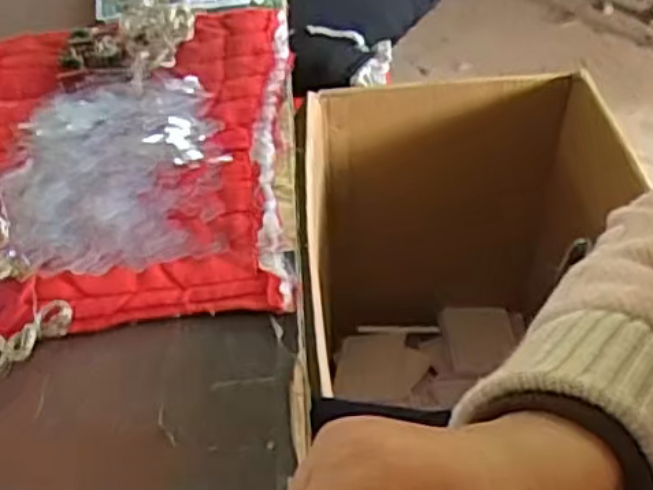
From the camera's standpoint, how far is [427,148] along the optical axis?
1006 millimetres

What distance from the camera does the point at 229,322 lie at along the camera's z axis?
0.425 metres

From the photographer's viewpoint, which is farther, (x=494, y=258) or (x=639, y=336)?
(x=494, y=258)

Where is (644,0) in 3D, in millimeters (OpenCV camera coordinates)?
(774, -598, 2018)

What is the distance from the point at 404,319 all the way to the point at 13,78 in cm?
74.6

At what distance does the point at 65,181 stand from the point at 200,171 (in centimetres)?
8.5

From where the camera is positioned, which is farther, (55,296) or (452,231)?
(452,231)

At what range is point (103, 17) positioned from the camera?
0.645 meters

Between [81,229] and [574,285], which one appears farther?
[81,229]

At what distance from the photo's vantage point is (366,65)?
99.3 cm

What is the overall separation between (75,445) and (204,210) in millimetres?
166

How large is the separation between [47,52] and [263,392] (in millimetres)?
346

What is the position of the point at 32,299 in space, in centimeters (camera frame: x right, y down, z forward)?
(-15.9, 2.9, 42.6)

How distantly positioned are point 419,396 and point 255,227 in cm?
71.5

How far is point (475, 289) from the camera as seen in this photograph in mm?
1178

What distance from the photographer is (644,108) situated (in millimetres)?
1732

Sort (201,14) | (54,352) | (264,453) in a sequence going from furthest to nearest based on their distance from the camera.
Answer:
(201,14) > (54,352) > (264,453)

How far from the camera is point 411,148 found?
1003 millimetres

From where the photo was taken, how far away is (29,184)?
0.494 m

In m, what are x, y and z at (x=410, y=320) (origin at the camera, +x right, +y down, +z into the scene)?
(0.121, 0.111, 1.189)

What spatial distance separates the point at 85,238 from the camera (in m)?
0.457

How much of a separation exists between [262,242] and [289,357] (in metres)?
0.079

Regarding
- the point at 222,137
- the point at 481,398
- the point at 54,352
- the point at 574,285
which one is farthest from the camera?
the point at 222,137
